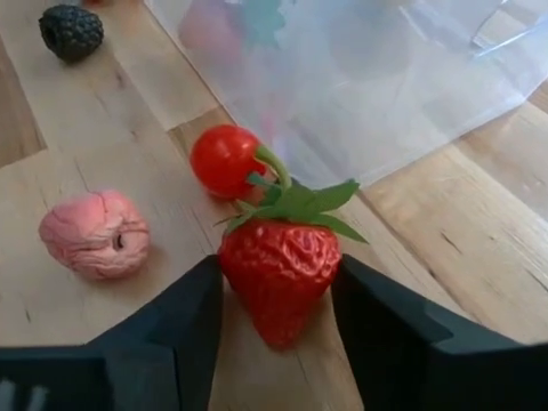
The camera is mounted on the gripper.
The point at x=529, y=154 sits 5.8 inches from the camera.
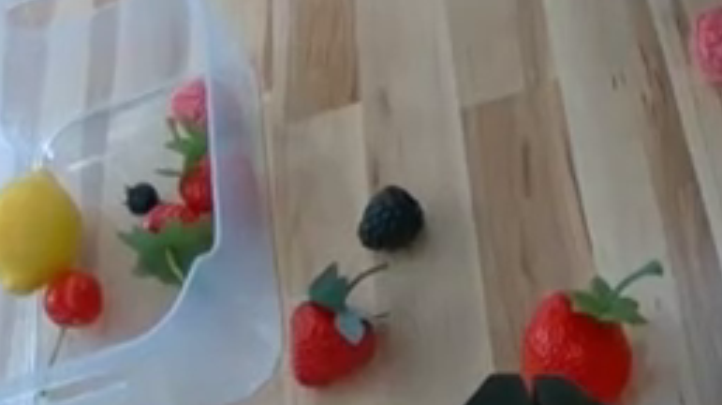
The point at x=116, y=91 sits 18.4 inches from the camera.
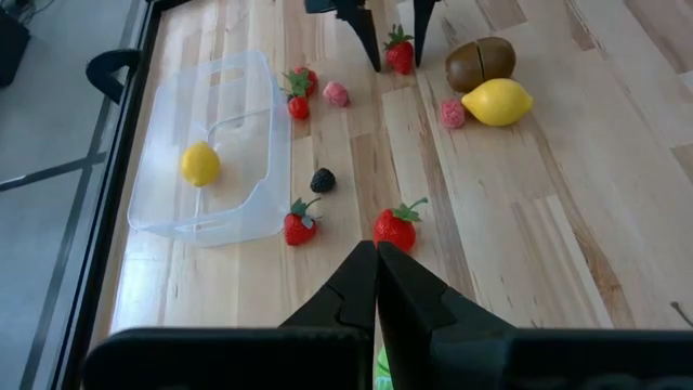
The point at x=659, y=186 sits 10.7 inches from the camera.
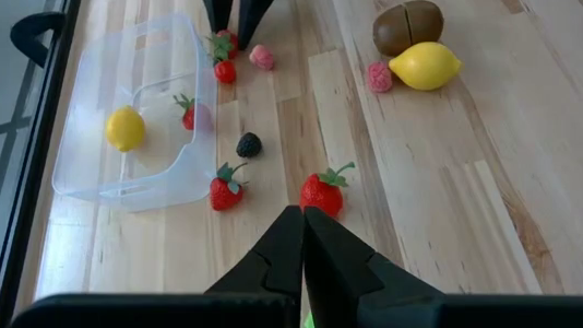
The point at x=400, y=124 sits 13.1 inches from the camera.
